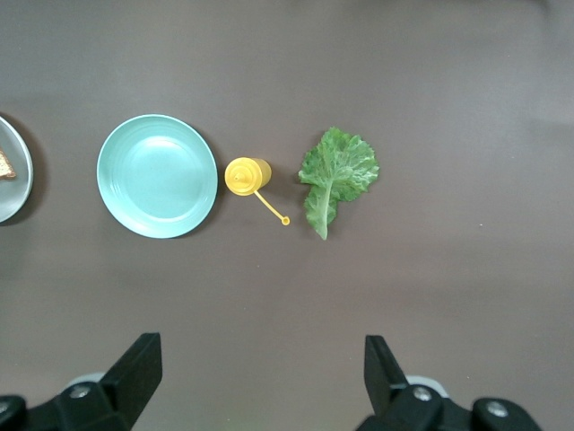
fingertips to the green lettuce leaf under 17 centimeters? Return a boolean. false
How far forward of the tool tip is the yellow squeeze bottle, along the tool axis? The yellow squeeze bottle lies ahead of the gripper tips, along the gripper axis, by 27.2 centimeters.
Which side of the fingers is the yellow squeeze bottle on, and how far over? The TCP must translate sideways to align with the yellow squeeze bottle, by 3.7 centimeters left.
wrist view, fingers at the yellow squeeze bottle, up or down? From the wrist cam's viewpoint, getting the tool on the yellow squeeze bottle means going up.
